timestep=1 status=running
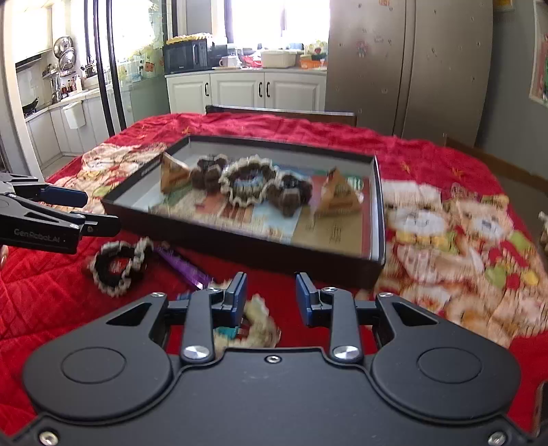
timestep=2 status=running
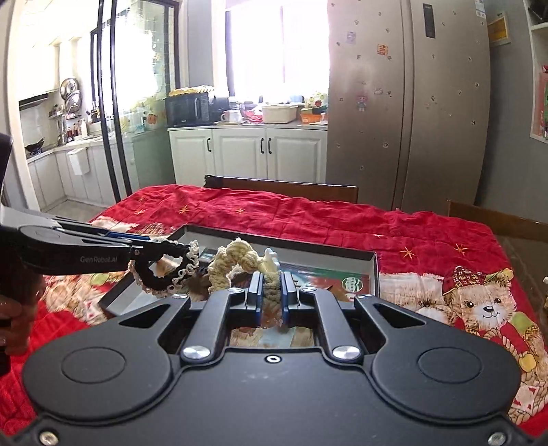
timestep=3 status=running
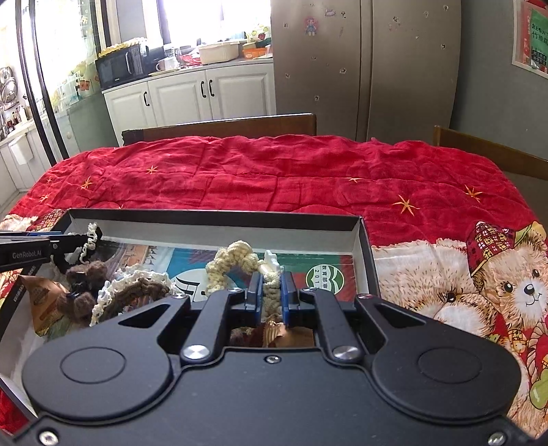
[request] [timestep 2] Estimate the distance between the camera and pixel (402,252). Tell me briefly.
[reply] Estimated at 39.1 centimetres.
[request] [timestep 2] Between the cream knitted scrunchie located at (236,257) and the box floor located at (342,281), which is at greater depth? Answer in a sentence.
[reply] It would be the box floor.
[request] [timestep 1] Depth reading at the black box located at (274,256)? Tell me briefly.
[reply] Roughly 22.1 centimetres.
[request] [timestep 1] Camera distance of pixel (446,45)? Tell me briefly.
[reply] About 83.9 centimetres from the camera.
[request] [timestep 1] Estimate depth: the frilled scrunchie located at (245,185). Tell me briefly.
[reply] 32.3 centimetres from the camera.
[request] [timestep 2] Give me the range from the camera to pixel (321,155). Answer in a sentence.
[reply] I'd say 168.7 centimetres.
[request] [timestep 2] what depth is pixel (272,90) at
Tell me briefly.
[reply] 201.3 centimetres, roughly.
